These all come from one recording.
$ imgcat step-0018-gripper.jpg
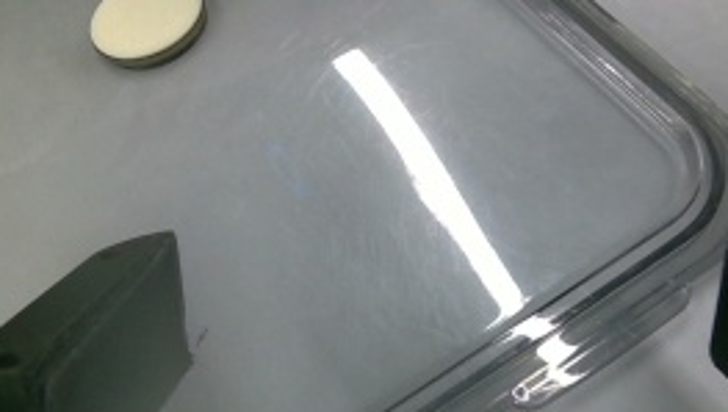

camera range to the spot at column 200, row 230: 14.8 cm
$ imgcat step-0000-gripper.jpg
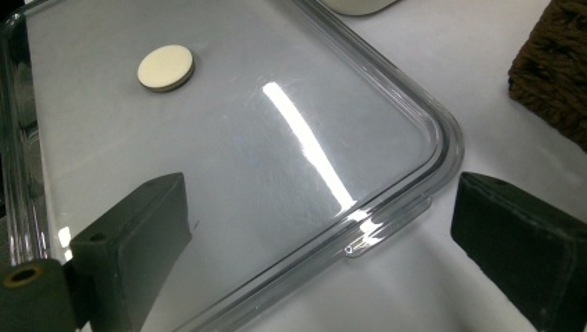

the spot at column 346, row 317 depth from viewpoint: 10.8 cm
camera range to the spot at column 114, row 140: 16.6 cm
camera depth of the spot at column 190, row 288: 12.1 cm
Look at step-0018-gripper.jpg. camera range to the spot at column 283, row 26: 17.8 cm
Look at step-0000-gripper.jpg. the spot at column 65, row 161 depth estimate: 16.4 cm
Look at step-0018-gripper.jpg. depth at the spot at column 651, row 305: 11.8 cm
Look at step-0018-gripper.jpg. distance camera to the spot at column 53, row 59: 19.0 cm
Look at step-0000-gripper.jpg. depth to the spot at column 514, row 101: 14.1 cm
